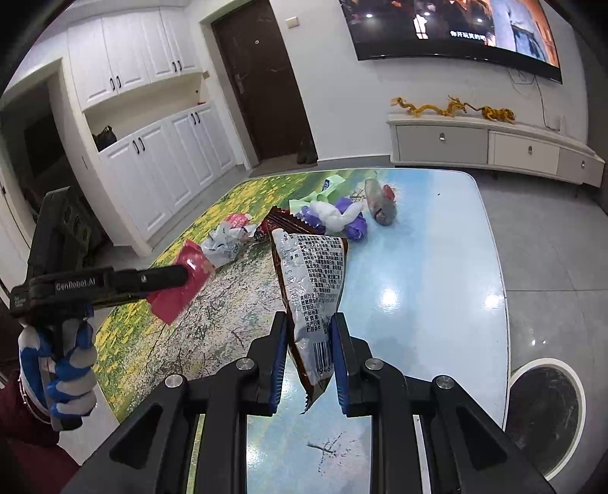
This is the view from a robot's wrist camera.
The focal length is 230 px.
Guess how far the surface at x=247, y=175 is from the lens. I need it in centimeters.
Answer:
229.7 cm
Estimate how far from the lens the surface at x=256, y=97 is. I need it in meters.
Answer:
2.065 m
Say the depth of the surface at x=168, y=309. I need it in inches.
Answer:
6.6 in
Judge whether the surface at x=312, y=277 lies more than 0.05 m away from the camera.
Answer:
yep
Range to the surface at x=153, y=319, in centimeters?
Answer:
28.4 cm
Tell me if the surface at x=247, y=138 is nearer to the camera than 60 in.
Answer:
nope
